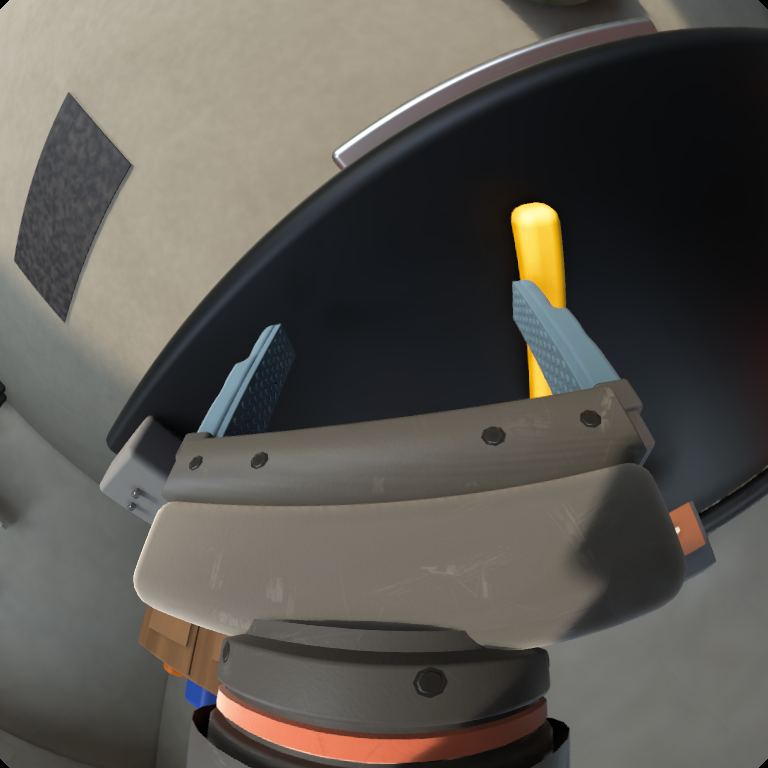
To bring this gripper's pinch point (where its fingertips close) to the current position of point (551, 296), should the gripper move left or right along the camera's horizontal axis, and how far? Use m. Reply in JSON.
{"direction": "right", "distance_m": 0.076}

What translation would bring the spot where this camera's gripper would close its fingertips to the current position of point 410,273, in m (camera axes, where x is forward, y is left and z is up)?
(0.010, -0.008, 0.026)

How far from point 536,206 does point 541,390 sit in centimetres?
10.7

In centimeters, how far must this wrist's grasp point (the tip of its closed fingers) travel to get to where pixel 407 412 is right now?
9.2

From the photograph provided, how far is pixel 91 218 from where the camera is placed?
0.845m

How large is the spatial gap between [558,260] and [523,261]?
0.017 meters

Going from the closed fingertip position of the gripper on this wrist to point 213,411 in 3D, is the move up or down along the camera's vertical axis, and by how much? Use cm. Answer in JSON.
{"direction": "down", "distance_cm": 4.1}

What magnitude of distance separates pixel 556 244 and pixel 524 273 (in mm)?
22

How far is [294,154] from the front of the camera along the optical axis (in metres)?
0.800

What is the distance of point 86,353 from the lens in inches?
52.53

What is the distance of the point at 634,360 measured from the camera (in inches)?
7.27

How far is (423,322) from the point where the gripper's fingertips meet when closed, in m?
0.033

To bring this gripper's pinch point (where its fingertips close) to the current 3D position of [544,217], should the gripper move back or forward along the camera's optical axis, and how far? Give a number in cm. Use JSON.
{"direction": "back", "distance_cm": 3.4}

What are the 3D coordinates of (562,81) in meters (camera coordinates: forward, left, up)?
(0.085, -0.082, 0.139)

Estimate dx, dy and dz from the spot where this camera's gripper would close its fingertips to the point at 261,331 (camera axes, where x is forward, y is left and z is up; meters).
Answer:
(0.036, 0.080, 0.001)

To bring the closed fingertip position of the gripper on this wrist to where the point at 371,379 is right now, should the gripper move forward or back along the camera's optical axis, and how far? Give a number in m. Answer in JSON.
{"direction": "forward", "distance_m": 0.057}

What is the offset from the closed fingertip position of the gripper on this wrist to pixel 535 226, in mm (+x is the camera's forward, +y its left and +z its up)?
(-31, -60, 37)

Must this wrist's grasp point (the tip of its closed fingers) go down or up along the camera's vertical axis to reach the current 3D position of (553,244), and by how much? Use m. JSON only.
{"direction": "up", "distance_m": 0.032}

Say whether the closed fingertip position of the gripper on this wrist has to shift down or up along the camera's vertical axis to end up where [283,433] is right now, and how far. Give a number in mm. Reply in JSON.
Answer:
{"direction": "down", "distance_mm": 43}

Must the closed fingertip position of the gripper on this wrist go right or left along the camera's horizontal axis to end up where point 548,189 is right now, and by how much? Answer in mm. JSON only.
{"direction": "right", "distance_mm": 74}
